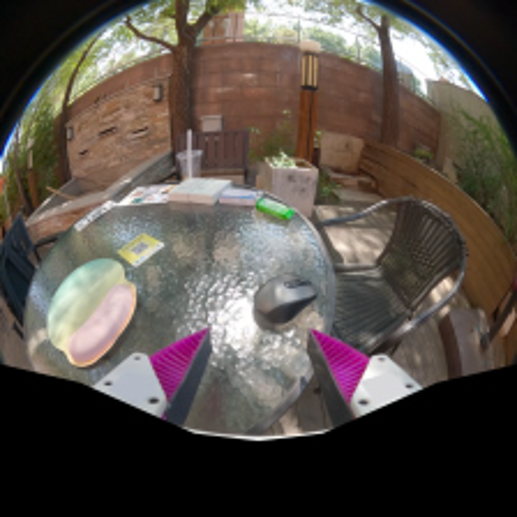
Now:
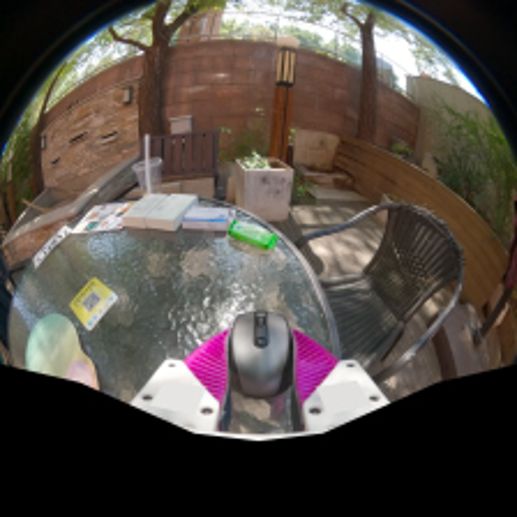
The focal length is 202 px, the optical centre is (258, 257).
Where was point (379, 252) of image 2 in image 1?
[390, 243]
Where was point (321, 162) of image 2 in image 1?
[347, 165]
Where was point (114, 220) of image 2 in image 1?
[159, 196]
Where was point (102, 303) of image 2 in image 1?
[150, 248]
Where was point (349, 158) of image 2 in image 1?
[373, 161]
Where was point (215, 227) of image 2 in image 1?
[245, 203]
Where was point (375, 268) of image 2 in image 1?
[386, 259]
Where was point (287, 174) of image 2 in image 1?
[312, 173]
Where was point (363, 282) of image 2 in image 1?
[375, 271]
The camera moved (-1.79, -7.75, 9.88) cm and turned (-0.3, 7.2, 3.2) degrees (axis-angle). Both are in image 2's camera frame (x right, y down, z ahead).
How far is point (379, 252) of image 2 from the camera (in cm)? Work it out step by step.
Match in image 1: (390, 243)
Lens distortion: too large to triangulate
Estimated depth ≈ 75.0 cm
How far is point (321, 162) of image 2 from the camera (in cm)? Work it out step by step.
Match in image 1: (347, 165)
Lens distortion: too large to triangulate
Estimated depth ≈ 311.2 cm
